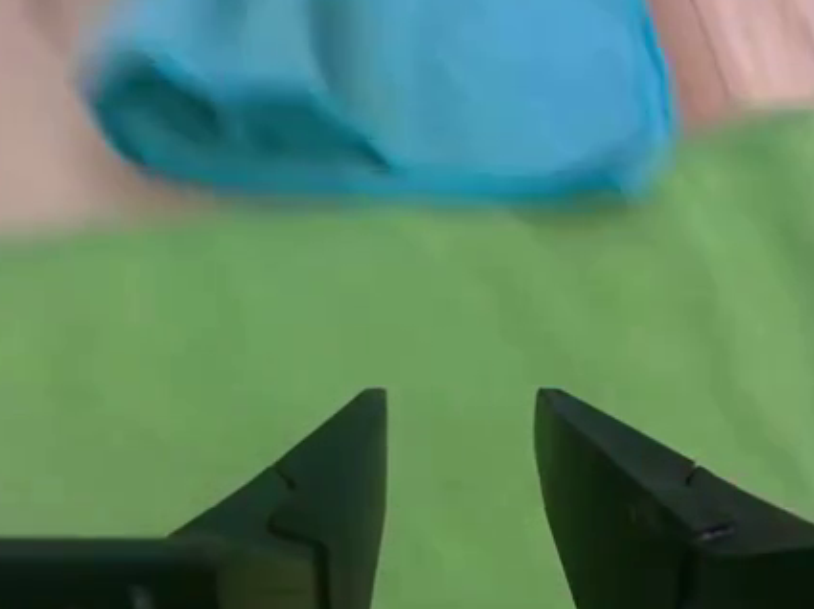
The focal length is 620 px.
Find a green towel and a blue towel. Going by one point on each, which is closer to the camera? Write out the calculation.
Green towel: pixel (48, 387), depth ~ 17.5 cm
Blue towel: pixel (424, 77), depth ~ 23.5 cm
Depths: 17.5 < 23.5
Answer: green towel
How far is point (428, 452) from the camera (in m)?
0.189
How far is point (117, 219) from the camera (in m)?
0.199
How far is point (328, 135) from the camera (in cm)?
21.6
